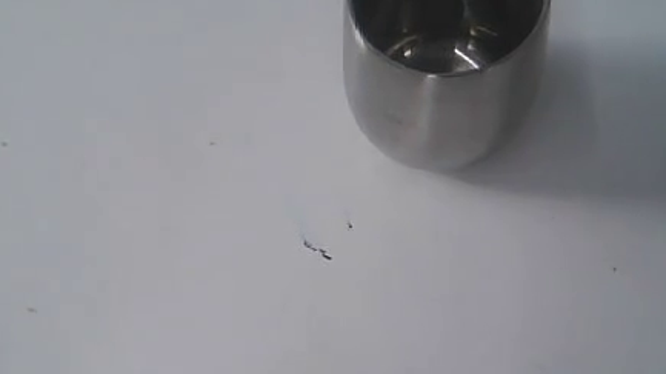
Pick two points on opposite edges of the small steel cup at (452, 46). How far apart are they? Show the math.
Actual span ~ 6.7 cm
Opposite edges: (345, 46), (545, 46)
Apparent span = 545 - 345 = 200 px
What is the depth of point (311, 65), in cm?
34.5
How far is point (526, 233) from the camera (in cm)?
30.3
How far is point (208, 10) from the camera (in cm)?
36.3
